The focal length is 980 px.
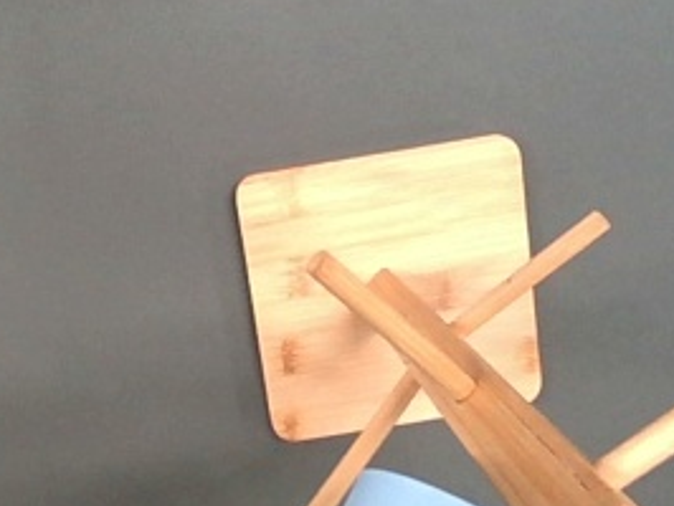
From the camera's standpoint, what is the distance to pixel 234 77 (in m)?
0.557

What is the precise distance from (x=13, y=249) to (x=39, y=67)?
4.14 inches

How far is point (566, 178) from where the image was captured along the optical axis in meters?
0.594

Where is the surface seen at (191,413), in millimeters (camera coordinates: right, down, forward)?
(-88, 97, 583)

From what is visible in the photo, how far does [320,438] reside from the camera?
23.52 inches

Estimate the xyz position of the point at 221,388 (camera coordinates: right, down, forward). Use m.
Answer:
(-0.070, 0.081, 0.584)

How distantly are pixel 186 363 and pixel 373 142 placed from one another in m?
0.168

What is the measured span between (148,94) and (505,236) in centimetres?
21.9

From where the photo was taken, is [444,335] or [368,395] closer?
[444,335]

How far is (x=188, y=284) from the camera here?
57.1cm

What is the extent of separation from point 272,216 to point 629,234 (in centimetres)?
20.9

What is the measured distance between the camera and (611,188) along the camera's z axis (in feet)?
1.965

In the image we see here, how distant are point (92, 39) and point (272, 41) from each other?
0.330ft

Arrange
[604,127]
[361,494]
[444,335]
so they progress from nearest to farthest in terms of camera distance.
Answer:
[361,494] < [444,335] < [604,127]

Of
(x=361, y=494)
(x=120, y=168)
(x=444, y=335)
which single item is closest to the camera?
(x=361, y=494)

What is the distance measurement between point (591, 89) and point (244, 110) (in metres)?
0.196

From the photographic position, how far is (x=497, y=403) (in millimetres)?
345

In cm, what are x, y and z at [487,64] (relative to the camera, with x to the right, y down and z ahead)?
(8.2, -10.5, 57.7)

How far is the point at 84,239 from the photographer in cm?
55.8

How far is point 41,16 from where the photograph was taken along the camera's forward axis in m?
0.536

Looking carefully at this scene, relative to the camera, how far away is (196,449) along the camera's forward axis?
0.587 metres

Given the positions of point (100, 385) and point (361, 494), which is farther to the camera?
point (100, 385)
